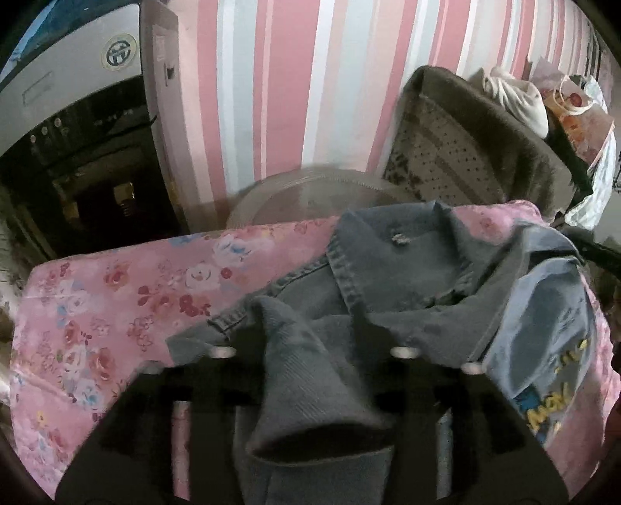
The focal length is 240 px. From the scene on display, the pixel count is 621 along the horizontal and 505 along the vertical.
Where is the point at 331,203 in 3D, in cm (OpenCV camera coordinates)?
(6.3, -13.9, 72.3)

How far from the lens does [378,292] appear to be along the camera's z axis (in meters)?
0.181

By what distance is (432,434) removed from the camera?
0.137 feet

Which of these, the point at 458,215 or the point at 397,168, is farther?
the point at 397,168

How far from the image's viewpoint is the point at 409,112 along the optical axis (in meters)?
0.627

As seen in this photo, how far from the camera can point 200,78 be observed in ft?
1.369

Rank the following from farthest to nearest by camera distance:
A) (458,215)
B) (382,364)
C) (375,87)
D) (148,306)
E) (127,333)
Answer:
1. (375,87)
2. (458,215)
3. (148,306)
4. (127,333)
5. (382,364)

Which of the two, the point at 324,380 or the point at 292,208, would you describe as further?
the point at 292,208

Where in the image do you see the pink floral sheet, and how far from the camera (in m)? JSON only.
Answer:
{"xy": [116, 303], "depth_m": 0.171}

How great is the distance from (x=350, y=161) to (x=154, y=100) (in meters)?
0.641

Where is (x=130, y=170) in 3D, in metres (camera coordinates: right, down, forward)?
(-0.275, -0.120, 0.276)

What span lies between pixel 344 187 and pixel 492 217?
0.456m

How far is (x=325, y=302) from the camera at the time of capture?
0.178 meters

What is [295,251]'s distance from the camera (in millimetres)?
237

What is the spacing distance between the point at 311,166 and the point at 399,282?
62.0cm

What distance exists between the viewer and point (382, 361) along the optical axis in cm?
7.7

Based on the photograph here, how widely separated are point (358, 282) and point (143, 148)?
0.318 m

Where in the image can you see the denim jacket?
(408,280)

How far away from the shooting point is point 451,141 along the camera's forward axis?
0.518 metres
